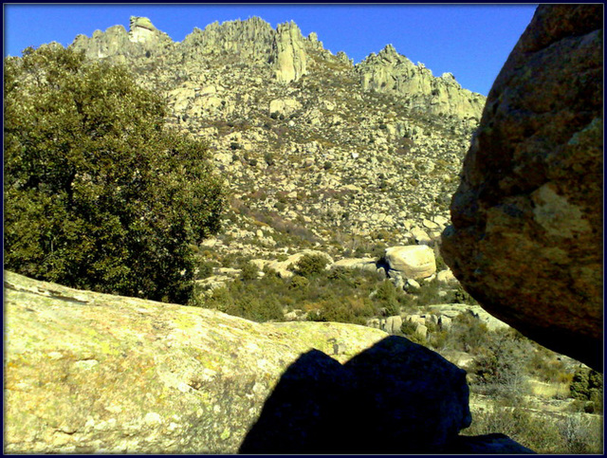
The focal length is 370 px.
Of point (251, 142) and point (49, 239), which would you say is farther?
point (251, 142)

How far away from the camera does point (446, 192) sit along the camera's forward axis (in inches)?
1996

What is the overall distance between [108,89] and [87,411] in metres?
11.5

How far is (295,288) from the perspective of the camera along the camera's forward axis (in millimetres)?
25719

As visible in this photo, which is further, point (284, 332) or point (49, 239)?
point (49, 239)

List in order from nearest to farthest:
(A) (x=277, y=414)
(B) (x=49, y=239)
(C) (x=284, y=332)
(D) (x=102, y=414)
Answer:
(D) (x=102, y=414), (A) (x=277, y=414), (C) (x=284, y=332), (B) (x=49, y=239)

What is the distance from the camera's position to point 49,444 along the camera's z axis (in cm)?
414

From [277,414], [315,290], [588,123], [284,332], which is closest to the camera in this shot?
[588,123]

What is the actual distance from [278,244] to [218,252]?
6.58 metres

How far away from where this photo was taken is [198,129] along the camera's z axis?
56.7 metres

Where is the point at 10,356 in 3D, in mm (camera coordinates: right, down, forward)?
(-3534, 1535, 4426)

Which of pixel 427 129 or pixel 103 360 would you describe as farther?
pixel 427 129

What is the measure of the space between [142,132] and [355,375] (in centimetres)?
922

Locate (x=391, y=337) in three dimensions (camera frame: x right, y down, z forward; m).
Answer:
(2.01, 2.47, 8.38)

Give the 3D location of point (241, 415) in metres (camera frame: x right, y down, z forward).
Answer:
(-0.91, 2.74, 5.38)

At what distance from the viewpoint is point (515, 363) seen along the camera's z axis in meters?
13.8

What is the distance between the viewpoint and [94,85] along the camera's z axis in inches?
483

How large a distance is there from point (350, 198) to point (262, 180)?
492 inches

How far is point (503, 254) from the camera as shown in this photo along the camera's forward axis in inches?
159

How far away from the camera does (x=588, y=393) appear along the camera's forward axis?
480 inches

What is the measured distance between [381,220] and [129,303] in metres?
41.8

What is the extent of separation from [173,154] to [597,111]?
40.7ft

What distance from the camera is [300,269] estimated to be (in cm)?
2861
